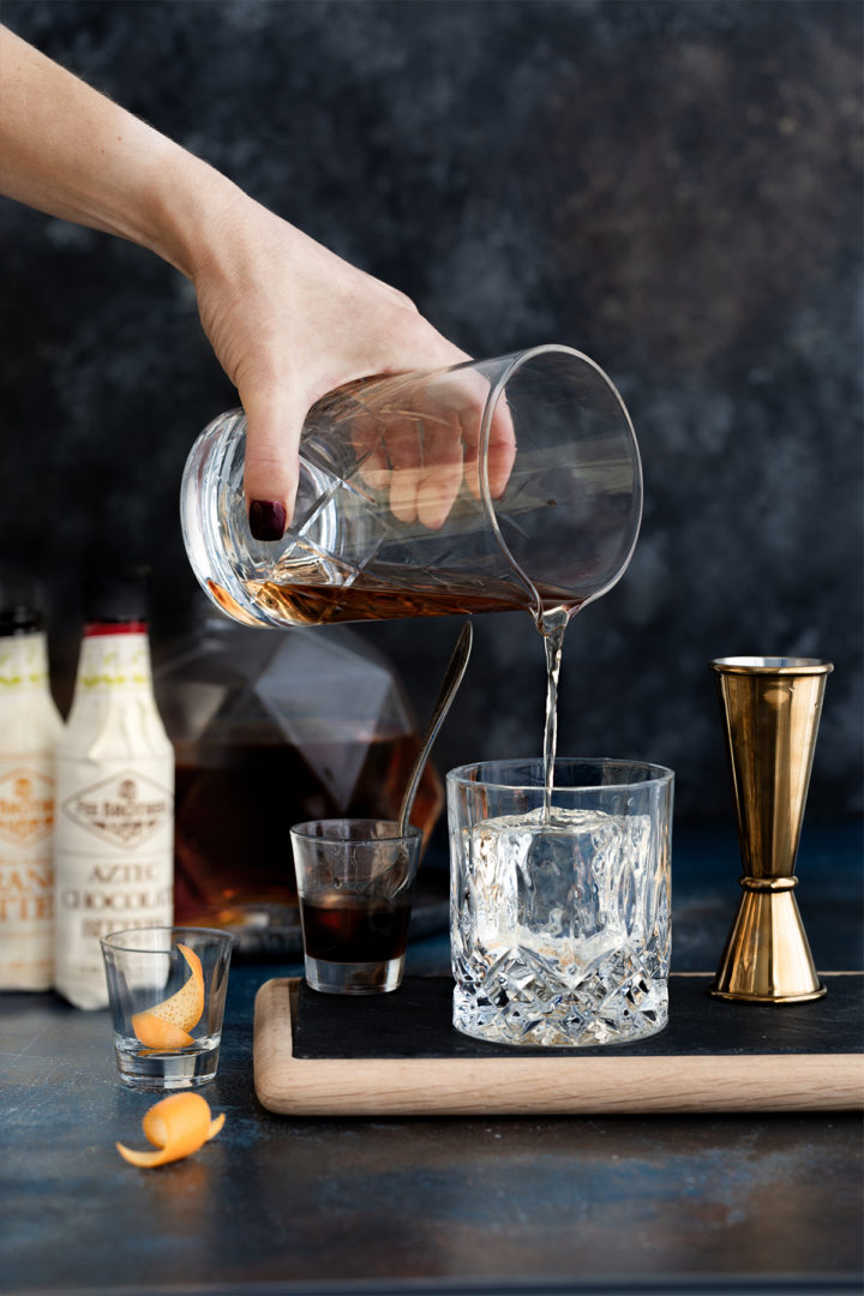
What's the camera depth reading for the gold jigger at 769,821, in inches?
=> 31.2
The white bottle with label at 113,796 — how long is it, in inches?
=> 6.3
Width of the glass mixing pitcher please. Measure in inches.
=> 3.2
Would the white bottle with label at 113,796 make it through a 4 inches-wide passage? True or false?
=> true
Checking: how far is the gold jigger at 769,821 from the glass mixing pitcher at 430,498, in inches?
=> 6.7
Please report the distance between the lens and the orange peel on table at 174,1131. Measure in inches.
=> 26.8
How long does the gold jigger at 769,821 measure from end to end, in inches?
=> 4.7
